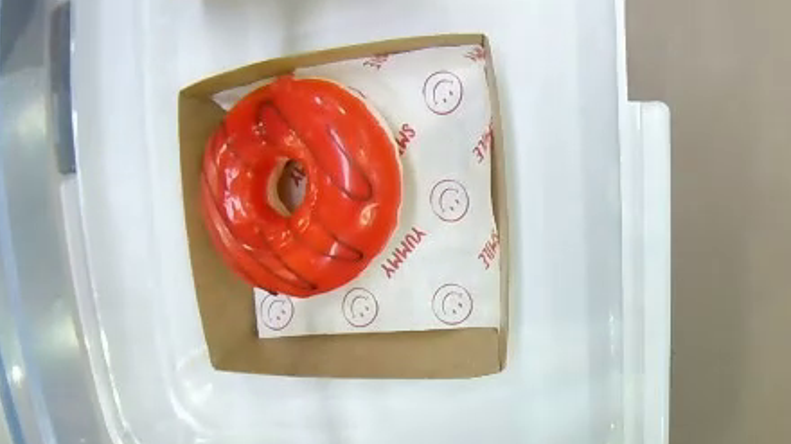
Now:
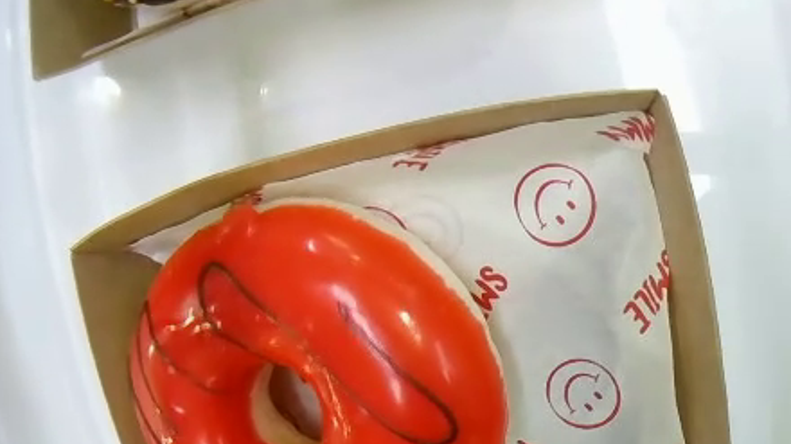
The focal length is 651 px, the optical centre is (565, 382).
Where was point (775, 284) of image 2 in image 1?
[557, 144]
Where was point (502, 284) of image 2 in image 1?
[412, 134]
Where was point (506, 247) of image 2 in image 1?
[416, 114]
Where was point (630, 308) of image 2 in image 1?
[475, 150]
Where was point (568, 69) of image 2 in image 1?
[461, 25]
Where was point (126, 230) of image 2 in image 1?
[214, 85]
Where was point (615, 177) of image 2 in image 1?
[472, 79]
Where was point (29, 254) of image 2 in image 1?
[131, 103]
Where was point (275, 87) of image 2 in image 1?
[308, 20]
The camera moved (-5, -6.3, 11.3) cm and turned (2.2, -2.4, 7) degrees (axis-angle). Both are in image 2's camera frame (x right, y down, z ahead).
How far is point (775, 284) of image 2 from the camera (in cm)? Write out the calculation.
Match in image 1: (557, 144)
Lens distortion: too large to triangulate
Depth by eye ≈ 13.7 cm
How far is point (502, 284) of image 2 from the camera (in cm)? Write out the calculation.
Match in image 1: (412, 134)
Lens distortion: too large to triangulate
Depth by eye ≈ 14.2 cm
